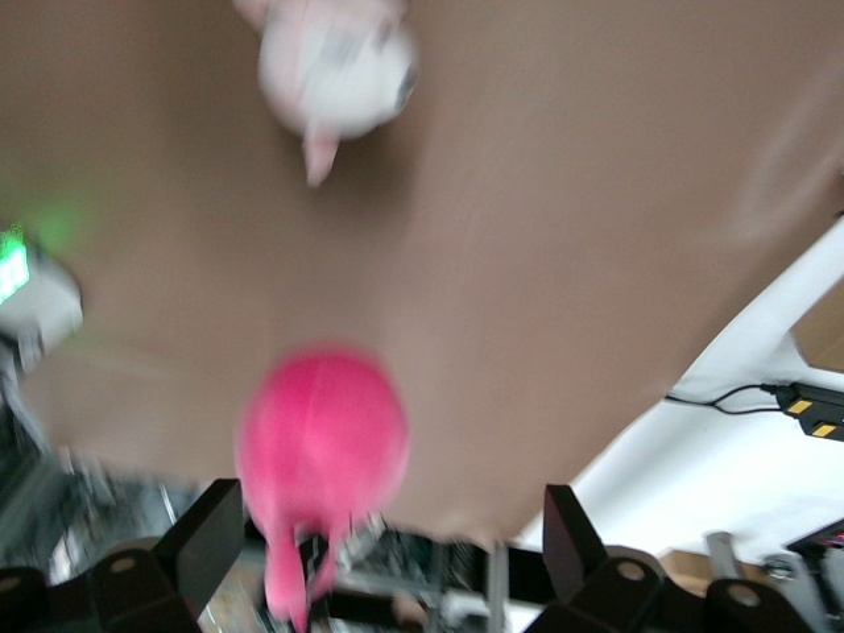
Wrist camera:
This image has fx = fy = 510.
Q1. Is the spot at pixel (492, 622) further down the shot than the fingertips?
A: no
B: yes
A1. B: yes

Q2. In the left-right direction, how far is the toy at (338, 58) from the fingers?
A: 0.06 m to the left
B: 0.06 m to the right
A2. A: 0.06 m to the left

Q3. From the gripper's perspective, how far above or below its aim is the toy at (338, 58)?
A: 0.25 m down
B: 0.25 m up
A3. B: 0.25 m up

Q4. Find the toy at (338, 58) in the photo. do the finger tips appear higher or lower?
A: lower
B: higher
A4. A: lower

